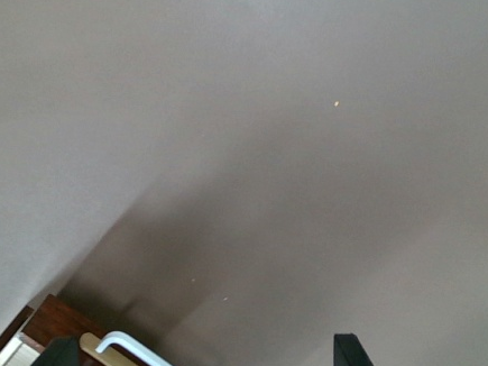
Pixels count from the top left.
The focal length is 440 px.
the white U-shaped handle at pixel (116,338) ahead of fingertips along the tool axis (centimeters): 30.7
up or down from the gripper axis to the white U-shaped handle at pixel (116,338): down
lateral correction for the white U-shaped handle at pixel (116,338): left
